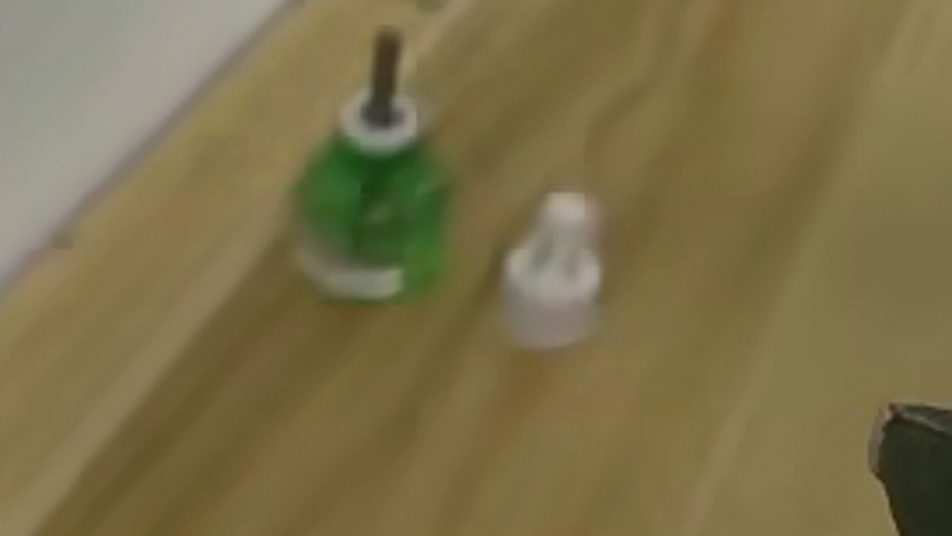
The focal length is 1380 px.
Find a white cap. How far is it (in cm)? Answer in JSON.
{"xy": [558, 271], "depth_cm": 36.7}
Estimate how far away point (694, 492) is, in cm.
34.4
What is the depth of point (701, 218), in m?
0.409
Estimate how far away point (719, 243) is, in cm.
40.3
